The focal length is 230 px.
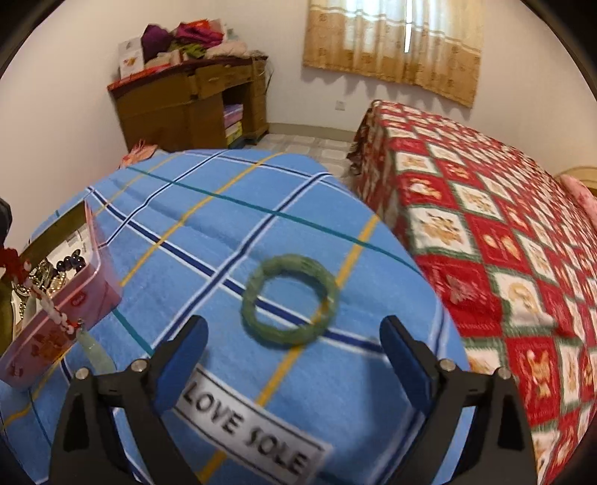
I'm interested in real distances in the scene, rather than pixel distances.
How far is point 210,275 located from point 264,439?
122mm

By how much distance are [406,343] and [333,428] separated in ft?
0.19

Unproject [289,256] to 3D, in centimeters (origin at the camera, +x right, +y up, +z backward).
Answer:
(-0.1, -0.1, -16.3)

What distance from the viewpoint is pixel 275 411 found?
0.10m

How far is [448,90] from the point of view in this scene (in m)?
1.17

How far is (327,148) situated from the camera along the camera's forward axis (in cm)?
177.7

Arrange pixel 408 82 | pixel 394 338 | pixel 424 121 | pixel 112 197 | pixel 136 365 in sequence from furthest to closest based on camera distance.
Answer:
pixel 408 82
pixel 424 121
pixel 112 197
pixel 394 338
pixel 136 365

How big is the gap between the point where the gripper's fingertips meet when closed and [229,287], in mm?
58

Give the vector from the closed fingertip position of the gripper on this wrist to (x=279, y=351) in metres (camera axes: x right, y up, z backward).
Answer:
(-0.008, -0.023, -0.001)

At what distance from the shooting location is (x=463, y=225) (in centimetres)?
22.9

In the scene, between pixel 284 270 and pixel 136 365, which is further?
pixel 284 270

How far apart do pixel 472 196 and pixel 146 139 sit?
4.764ft

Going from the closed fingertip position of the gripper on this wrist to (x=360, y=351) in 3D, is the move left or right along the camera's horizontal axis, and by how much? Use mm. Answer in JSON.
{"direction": "right", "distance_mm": 38}

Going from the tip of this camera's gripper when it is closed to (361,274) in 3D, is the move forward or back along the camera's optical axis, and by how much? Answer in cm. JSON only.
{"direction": "forward", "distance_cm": 2.8}

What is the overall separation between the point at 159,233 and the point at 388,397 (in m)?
0.23

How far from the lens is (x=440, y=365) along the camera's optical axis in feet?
0.21

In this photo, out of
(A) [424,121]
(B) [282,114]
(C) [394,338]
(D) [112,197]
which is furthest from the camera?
(B) [282,114]

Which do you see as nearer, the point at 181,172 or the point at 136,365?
the point at 136,365

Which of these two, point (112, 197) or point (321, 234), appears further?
point (112, 197)

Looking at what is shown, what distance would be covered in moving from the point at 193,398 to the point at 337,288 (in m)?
0.12

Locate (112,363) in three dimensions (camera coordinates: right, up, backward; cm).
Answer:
(-13.2, -8.0, -11.6)

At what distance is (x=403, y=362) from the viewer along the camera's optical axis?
8.1cm

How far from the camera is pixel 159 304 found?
5.96 inches

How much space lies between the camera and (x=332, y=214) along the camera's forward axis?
20.3 centimetres

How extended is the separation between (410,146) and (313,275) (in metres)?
0.42

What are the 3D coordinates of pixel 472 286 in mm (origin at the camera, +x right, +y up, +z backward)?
(172, -30, -166)

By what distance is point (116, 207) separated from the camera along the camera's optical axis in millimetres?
234
